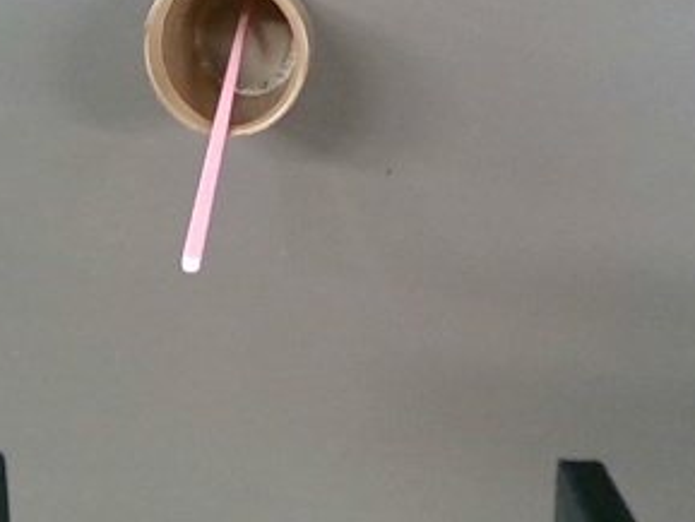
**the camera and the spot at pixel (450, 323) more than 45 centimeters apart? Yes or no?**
Yes

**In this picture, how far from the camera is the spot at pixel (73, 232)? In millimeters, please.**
Approximately 597 millimeters

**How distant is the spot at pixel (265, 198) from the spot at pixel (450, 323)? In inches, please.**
Approximately 5.7 inches

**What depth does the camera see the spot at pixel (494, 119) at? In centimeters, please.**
Approximately 57.9 centimeters

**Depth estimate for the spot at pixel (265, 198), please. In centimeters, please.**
Approximately 59.2 centimeters

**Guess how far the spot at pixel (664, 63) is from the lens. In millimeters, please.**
Approximately 570 millimeters

